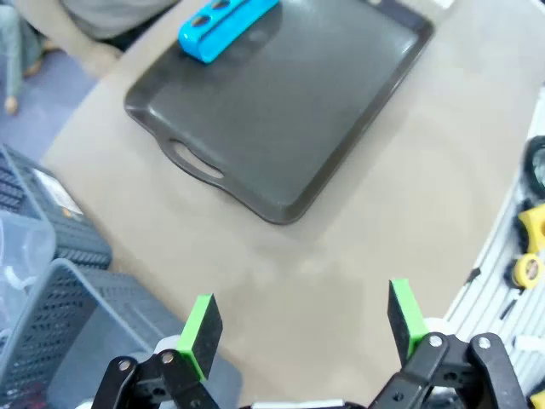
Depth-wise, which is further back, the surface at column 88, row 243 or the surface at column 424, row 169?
the surface at column 424, row 169
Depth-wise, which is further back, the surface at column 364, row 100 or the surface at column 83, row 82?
the surface at column 83, row 82
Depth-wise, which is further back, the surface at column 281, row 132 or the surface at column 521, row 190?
the surface at column 521, row 190
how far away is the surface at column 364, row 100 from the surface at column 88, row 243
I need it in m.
about 0.380 meters
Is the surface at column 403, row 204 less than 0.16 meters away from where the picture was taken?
no
